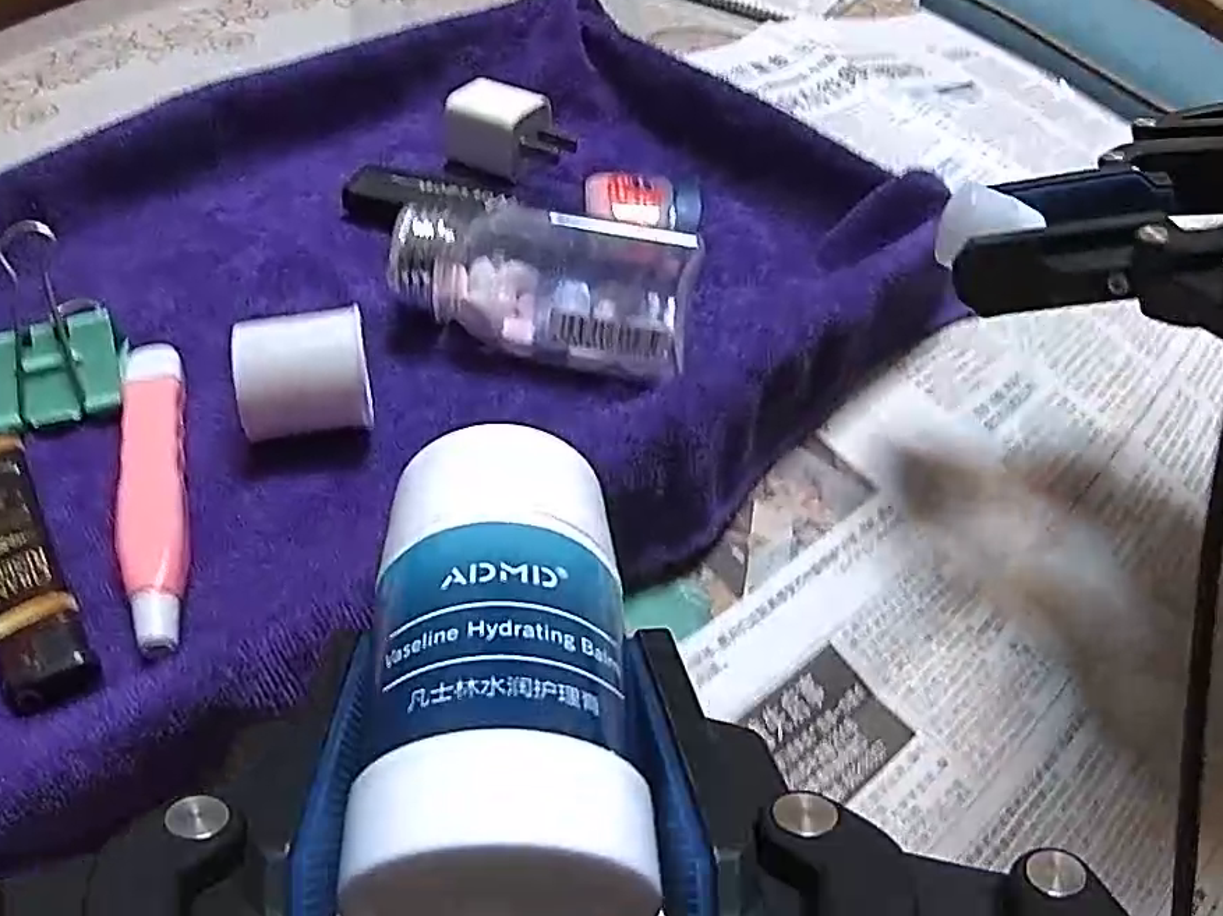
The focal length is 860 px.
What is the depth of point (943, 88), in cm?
39.5
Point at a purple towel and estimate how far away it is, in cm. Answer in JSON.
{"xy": [195, 214], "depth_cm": 27.7}
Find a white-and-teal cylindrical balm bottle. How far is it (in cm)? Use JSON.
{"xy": [497, 844], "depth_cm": 7.8}
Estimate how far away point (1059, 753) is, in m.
0.158
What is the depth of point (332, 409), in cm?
19.7
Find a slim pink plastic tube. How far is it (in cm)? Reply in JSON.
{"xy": [148, 498], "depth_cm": 18.3}
